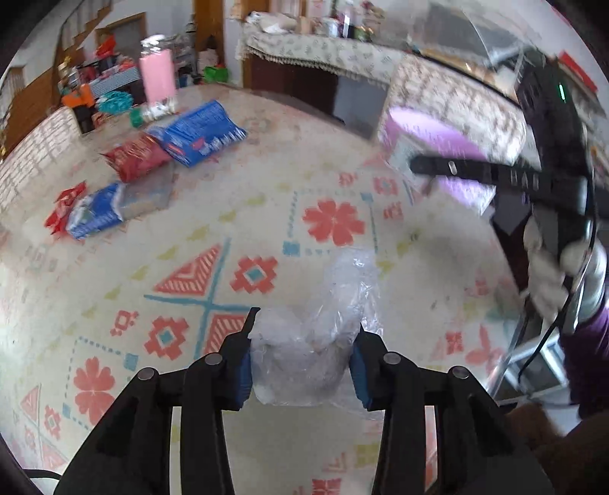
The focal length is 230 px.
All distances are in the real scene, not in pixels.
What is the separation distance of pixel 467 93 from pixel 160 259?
74.2cm

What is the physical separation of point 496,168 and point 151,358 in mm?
255

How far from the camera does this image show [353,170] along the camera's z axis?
250mm

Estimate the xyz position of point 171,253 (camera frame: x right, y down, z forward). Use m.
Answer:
(-0.110, 0.000, 0.173)

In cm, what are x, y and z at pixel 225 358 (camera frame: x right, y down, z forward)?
(-2.8, 3.8, 7.6)

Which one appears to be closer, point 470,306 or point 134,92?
point 470,306

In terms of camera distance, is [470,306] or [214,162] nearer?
[470,306]

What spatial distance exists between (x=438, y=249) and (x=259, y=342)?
0.585 ft

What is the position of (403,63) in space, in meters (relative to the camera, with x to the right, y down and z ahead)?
(0.295, -0.561, 0.473)

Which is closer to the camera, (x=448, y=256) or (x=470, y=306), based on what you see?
(x=470, y=306)

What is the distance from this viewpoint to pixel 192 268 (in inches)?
6.55

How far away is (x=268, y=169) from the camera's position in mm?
241

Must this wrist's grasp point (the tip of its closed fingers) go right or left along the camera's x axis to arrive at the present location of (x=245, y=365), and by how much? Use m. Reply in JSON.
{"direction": "left", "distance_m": 0.021}

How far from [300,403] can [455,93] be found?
725 mm

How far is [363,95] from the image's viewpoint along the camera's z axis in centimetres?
140.1

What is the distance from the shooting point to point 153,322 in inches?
5.44

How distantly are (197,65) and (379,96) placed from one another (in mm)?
2983

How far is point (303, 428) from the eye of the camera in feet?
0.356

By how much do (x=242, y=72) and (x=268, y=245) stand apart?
2.930 metres

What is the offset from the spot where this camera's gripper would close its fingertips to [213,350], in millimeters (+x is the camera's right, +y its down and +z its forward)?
(-57, 27, 2)

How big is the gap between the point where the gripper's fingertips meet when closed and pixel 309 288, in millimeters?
35

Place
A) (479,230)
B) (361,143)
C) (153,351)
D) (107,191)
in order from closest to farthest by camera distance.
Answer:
(153,351) → (107,191) → (479,230) → (361,143)

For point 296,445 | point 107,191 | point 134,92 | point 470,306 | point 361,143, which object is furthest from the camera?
point 134,92

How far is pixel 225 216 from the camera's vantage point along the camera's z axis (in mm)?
198

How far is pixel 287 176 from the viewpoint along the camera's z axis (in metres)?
0.235

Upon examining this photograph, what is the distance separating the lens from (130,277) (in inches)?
6.16

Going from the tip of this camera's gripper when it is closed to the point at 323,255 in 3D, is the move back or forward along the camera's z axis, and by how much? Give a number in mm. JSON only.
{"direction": "forward", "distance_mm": 50}
